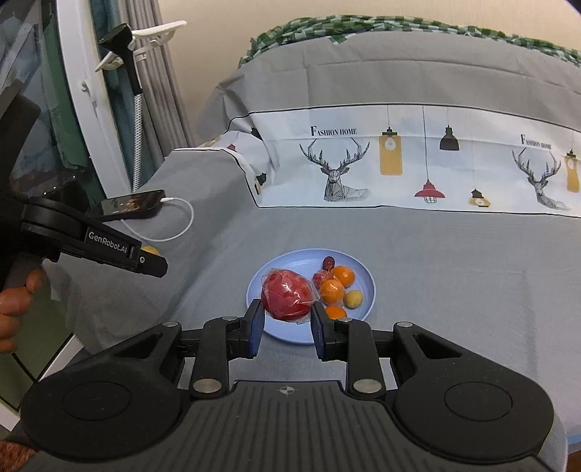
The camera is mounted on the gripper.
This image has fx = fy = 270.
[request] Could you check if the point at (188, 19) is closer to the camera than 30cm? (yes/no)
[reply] no
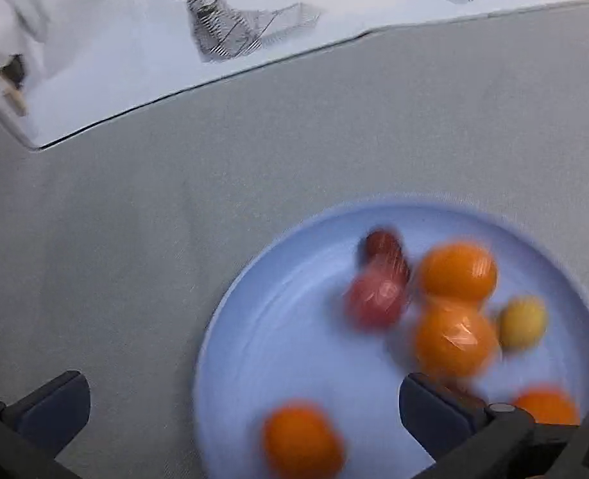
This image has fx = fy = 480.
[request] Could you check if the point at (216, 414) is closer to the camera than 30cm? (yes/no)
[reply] yes
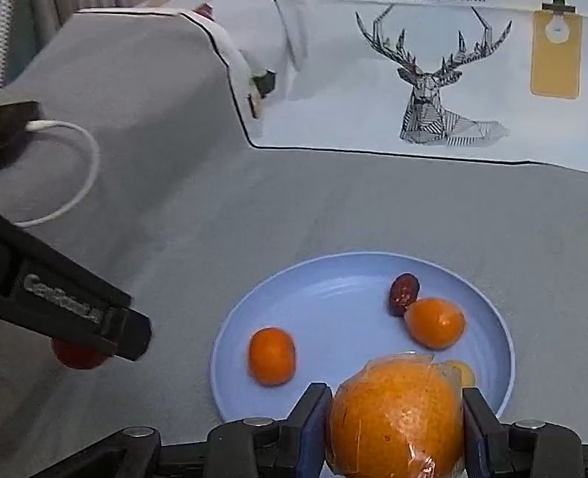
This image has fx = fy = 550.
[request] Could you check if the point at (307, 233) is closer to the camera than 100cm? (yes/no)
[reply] yes
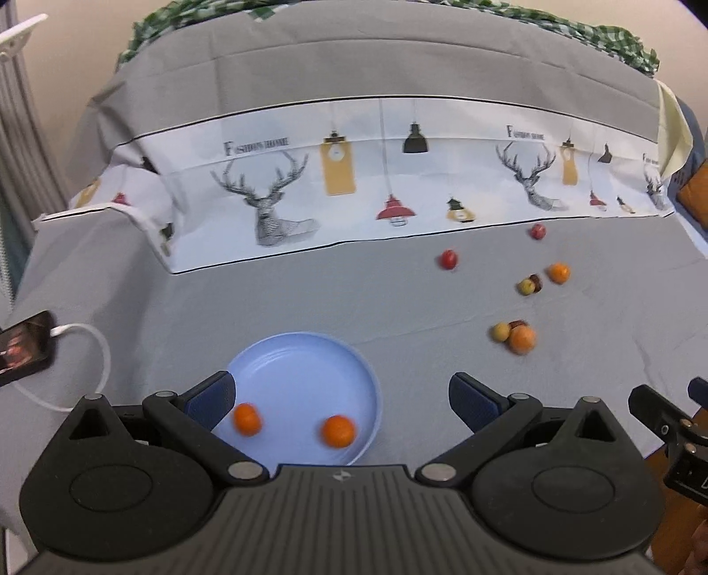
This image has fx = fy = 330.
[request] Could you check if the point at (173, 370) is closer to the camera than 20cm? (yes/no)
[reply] no
